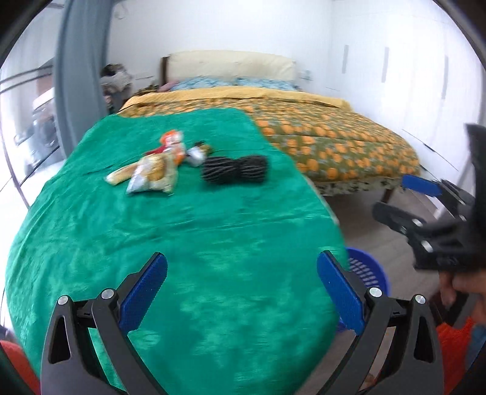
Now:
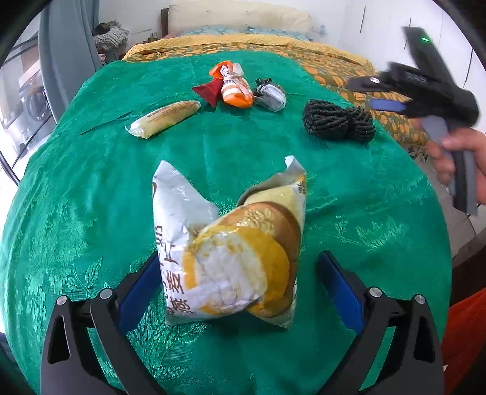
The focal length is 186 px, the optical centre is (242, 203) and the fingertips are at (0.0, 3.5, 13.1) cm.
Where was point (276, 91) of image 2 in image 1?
[199, 152]
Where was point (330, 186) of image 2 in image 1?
[198, 212]
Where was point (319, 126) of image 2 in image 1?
[207, 175]
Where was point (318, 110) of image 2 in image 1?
[207, 164]
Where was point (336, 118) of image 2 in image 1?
[221, 167]
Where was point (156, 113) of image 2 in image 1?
[121, 170]
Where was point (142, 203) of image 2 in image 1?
[104, 217]
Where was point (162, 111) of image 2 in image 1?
[125, 169]
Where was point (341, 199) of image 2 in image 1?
[198, 220]
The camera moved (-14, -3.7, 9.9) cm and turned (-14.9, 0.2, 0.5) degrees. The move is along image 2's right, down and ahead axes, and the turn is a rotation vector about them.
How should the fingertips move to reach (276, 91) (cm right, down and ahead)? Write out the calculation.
Match in image 1: (199, 152)
Lens distortion: too large to triangulate
Depth ≈ 21.8 cm
Right of the camera ≈ 4.8 cm
Down from the camera ≈ -15.3 cm
From the fingertips = (right, down, depth) - fingertips = (4.8, -15.3, 21.8) - (0.0, 3.5, 13.1) = (4.8, -18.8, 8.7) cm
Between the fingers? no
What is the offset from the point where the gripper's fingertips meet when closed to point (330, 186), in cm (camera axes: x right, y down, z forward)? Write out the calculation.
Match in image 1: (198, 212)
Lens distortion: small
Without the rotation = (198, 212) rotated by (14.9, -0.2, -0.5) degrees = (196, 163)
Shift in x = 196 - 330 = -134 px
Pixels from centre = 196 - 242 = -46 px
Depth = (focal length · move right - pixels from centre · move ahead) / shift = (186 · (-14) - (-46) · 9.9) / (-134) = (-2604 - (-455.4)) / (-134) = -2148.6 / (-134) = 16.0 cm
Right of the camera ≈ 8.3 cm
Down from the camera ≈ -1.6 cm
From the fingertips = (right, down, depth) - fingertips = (8.3, -1.6, 16.0) - (0.0, 3.5, 13.1) = (8.3, -5.1, 2.9) cm
Between the fingers? no
